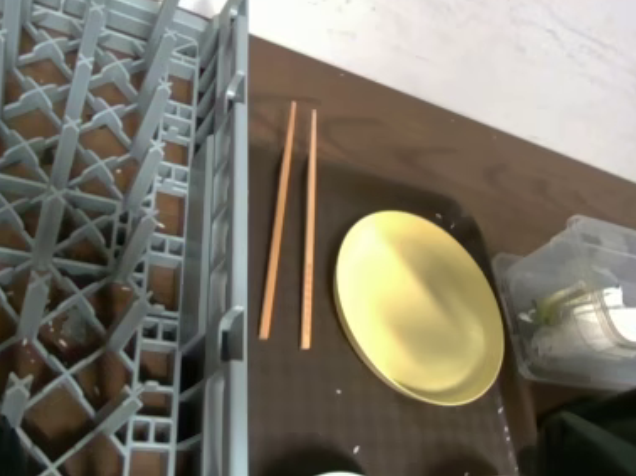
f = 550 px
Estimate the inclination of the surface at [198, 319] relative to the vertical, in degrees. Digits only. 10
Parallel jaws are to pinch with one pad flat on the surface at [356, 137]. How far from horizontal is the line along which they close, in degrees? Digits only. 90
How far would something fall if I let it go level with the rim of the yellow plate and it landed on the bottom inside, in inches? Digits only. 0.6
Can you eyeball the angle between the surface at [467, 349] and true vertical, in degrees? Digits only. 80
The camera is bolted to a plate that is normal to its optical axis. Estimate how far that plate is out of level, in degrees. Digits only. 43
